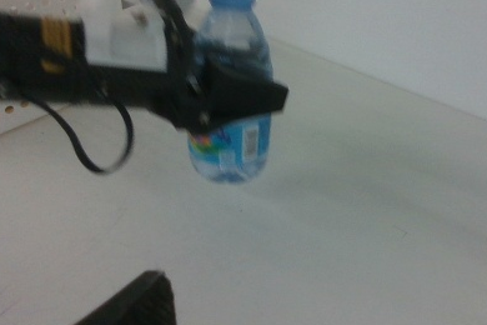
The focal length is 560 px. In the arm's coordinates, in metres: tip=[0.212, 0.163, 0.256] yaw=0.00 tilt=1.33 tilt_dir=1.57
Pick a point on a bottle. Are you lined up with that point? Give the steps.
Bottle: pixel (229, 51)
Going straight down, the gripper lands: below the picture
Offset right in the picture: about -0.066 m
Offset up in the picture: about 0.278 m
Picture right, in the arm's axes = (cos(yaw), sin(yaw)) = (cos(0.00), sin(0.00)) = (1.000, 0.000)
Picture up, in the arm's axes = (-sin(yaw), cos(yaw)) = (0.000, 1.000)
Move = offset right * picture right + offset up * picture up = -0.066 * (1.000, 0.000) + 0.278 * (0.000, 1.000) = (-0.066, 0.278) m
Goal = tip + move = (0.212, 0.163) + (-0.066, 0.278) = (0.146, 0.441) m
Distance to move = sqrt((-0.066)^2 + 0.278^2) = 0.286 m
Lined up (within 0.02 m)? 0.286 >= 0.02, so no
